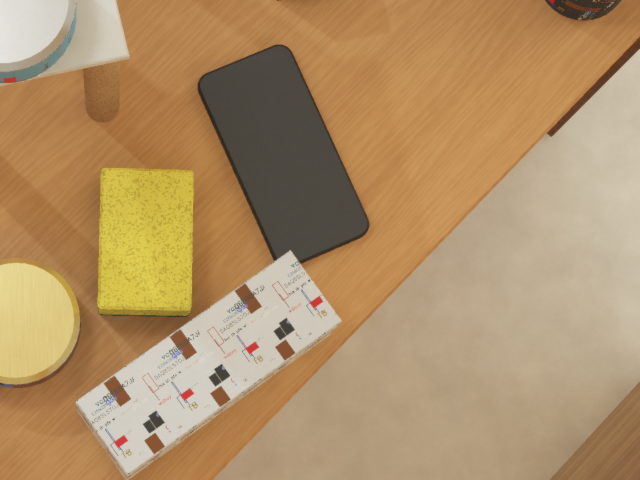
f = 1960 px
1. Please report the distance between the lens and the box seen at (207, 365). Use m. A rough figure will do. Just the number.
1.3
2. In this picture, how far from the camera is pixel (373, 461), in m? A rough figure will do. Just the number.
2.2
3. What's the distance to the sponge seen at (145, 242) from the camera position, in m? A rough figure will do. Just the number.
1.3
4. Kindly provide the distance between the sponge seen at (145, 242) and the box seen at (207, 365). Use m. A rough figure will do. Just the number.
0.1
